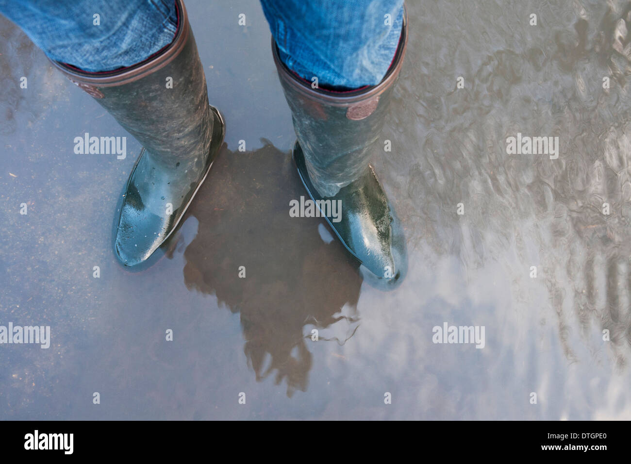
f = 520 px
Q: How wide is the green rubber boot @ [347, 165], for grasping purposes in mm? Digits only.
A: 109
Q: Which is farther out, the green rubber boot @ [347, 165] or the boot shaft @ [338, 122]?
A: green rubber boot
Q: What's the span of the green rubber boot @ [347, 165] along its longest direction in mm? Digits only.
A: 366
